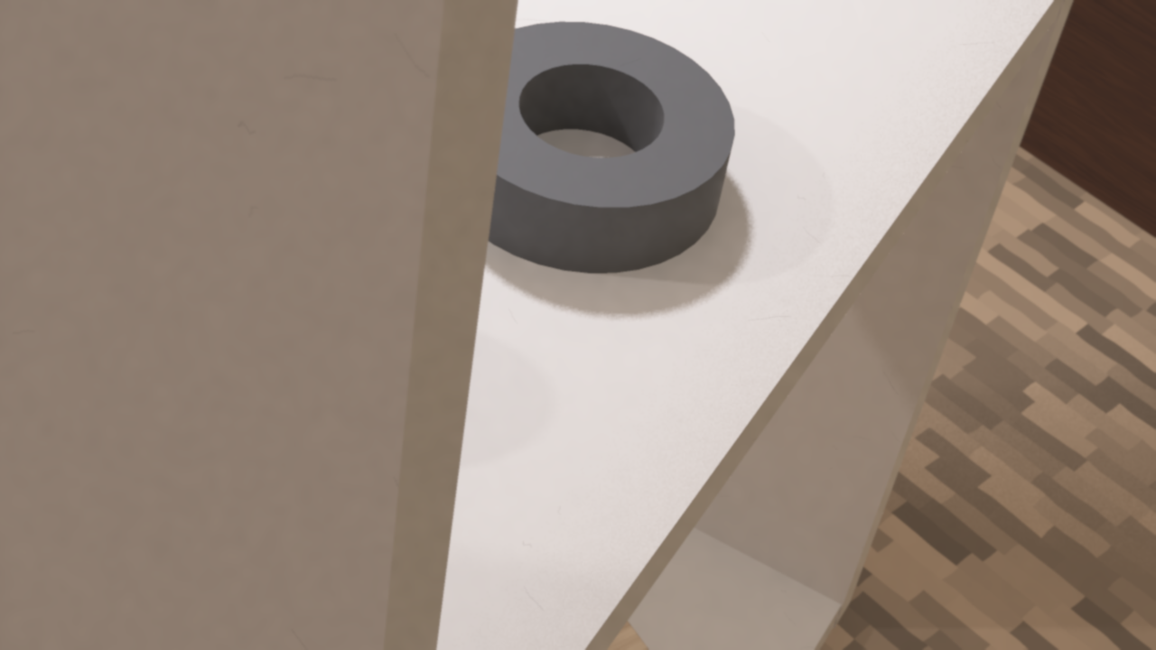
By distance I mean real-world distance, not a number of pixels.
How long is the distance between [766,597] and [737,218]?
31.0 cm

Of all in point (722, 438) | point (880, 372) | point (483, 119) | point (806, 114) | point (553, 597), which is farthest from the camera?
point (880, 372)

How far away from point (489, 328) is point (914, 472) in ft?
1.382

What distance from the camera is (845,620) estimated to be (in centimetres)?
73.3

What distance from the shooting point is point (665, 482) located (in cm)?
37.8

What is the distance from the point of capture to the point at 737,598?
0.715m

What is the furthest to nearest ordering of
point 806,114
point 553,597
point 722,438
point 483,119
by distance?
point 806,114
point 722,438
point 553,597
point 483,119

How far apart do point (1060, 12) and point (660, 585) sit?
27.7cm

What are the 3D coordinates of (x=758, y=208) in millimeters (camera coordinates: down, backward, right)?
(-26, -439, 40)

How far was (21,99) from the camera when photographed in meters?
0.211

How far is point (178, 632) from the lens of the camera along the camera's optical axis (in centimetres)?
26.4

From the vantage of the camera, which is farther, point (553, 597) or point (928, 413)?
point (928, 413)

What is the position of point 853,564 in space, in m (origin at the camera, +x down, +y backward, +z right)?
(0.086, -0.703, 0.099)

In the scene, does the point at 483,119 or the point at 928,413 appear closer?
the point at 483,119

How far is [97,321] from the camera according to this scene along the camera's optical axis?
22.9 centimetres

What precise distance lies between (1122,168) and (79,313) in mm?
2051

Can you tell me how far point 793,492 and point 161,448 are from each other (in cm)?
47.8

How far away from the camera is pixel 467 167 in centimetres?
19.4

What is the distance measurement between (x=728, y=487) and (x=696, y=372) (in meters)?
0.318

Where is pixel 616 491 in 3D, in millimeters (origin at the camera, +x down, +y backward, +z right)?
(32, -375, 7)

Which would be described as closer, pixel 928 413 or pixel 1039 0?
pixel 1039 0

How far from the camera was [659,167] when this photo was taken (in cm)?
41.5

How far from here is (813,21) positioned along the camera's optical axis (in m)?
0.492
